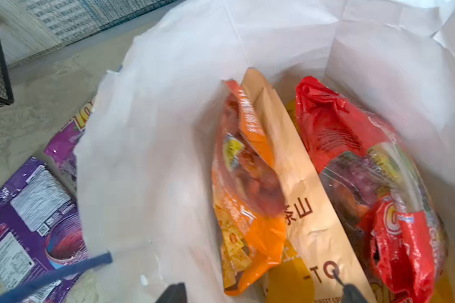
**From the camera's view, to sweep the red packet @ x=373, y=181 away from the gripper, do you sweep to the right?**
yes

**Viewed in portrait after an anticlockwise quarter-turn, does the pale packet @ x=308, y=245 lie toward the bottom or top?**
top

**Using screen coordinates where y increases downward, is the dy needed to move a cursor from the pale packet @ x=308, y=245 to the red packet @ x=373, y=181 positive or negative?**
negative

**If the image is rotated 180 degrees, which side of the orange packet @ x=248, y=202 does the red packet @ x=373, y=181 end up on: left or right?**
left

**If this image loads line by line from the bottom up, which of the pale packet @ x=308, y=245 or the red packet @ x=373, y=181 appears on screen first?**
the pale packet

